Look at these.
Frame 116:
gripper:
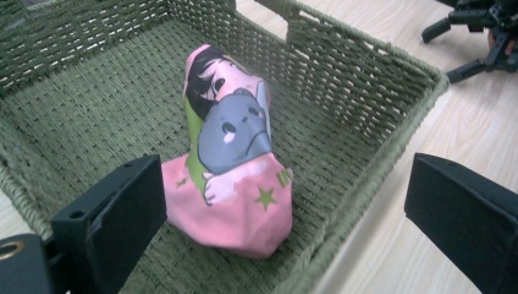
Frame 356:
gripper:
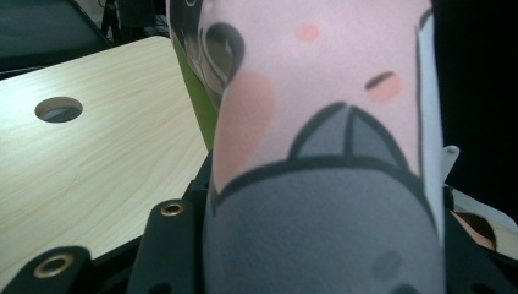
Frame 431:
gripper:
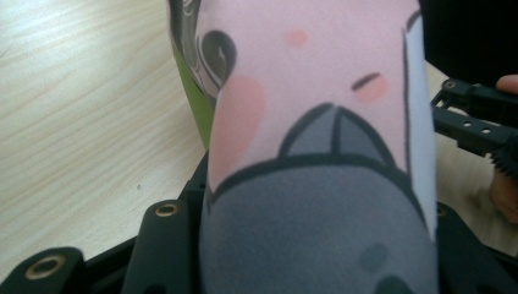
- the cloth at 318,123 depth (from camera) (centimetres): 5.5
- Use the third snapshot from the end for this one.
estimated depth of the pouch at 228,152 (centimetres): 19.3
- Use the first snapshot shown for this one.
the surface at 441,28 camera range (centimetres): 41.9
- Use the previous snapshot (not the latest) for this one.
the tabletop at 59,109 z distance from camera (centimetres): 34.7
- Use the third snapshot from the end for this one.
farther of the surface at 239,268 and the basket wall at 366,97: basket wall at 366,97
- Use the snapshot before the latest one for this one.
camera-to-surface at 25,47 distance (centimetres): 66.3
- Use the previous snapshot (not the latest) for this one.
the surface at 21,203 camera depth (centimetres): 25.2
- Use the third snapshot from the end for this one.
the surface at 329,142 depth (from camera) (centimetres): 30.5
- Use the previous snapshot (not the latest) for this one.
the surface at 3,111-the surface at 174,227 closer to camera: surface at 174,227
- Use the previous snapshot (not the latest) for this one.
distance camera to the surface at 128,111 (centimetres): 36.5
